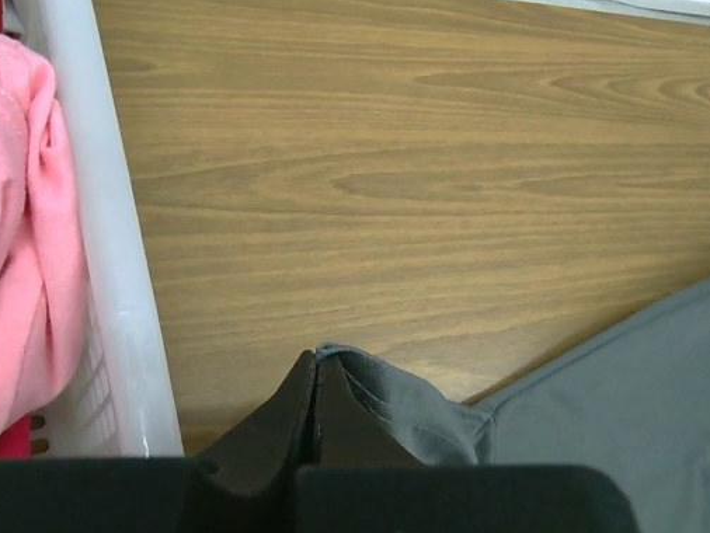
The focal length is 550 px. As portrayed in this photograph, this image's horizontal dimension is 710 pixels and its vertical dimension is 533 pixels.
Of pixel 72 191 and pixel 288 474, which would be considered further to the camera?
pixel 72 191

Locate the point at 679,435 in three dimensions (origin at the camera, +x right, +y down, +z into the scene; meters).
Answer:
(0.180, 0.094, 0.301)

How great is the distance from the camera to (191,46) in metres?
0.29

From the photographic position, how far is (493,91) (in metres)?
0.35

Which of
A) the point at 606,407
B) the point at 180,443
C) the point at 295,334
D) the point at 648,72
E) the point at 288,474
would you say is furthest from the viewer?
the point at 648,72

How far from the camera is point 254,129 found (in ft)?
0.95

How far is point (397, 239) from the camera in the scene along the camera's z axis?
0.29 metres

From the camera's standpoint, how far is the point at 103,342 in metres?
0.14

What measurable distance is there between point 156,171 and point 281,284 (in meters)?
0.08

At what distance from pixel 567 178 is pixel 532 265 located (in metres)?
0.07

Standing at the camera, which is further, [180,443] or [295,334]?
[295,334]

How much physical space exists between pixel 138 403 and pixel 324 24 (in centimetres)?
26.3

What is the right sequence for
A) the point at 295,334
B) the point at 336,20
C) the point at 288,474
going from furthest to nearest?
the point at 336,20 > the point at 295,334 > the point at 288,474

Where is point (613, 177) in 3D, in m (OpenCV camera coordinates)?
(0.165, -0.056, 0.355)

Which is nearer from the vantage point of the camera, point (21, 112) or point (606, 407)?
point (21, 112)

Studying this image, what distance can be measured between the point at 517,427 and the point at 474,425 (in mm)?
23

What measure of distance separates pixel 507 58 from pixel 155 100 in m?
0.22

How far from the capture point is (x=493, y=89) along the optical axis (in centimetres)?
35.0

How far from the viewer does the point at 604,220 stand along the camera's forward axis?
34.1 centimetres

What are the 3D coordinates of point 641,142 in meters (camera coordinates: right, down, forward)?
(0.192, -0.083, 0.374)

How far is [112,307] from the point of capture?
141 millimetres

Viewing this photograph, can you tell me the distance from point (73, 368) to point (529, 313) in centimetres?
22.9

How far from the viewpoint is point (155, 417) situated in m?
0.13
